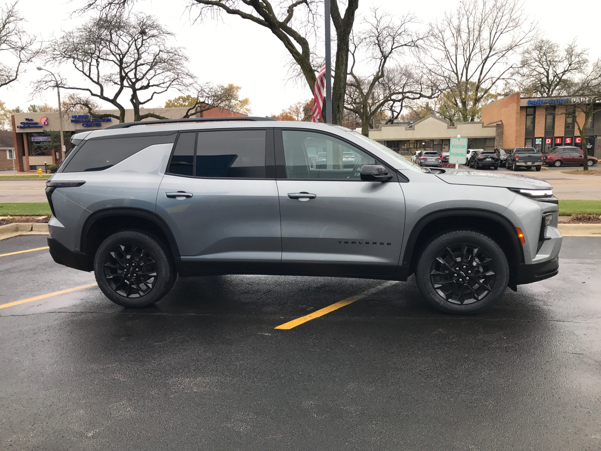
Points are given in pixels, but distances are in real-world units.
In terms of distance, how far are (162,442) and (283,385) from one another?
91cm

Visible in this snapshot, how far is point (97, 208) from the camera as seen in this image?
473 centimetres

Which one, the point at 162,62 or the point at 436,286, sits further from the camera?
the point at 162,62

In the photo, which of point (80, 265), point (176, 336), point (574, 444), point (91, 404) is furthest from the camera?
point (80, 265)

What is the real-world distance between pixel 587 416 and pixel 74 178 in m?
4.88

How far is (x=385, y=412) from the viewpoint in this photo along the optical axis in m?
2.85

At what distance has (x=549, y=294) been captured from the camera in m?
5.23

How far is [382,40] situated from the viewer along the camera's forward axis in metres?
30.8

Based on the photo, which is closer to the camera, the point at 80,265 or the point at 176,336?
the point at 176,336

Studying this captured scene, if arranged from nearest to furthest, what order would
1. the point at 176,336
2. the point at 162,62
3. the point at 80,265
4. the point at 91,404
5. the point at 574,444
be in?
1. the point at 574,444
2. the point at 91,404
3. the point at 176,336
4. the point at 80,265
5. the point at 162,62

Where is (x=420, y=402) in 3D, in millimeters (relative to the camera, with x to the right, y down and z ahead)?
(772, 1136, 2957)

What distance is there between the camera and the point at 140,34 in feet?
101

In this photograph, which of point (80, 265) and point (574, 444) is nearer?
point (574, 444)

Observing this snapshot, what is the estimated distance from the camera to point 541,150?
5078 centimetres

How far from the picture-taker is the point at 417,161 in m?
38.6

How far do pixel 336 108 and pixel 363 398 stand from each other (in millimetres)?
11477

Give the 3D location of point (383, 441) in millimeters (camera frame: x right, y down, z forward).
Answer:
(460, 1200, 2553)

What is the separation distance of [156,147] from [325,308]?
2466 mm

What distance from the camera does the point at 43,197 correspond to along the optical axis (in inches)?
701

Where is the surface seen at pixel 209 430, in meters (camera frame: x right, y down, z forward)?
(-0.53, 1.20, 2.69)

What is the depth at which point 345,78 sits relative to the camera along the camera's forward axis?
13477 millimetres

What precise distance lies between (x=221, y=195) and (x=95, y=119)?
4911 cm

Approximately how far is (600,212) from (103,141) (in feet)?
31.9
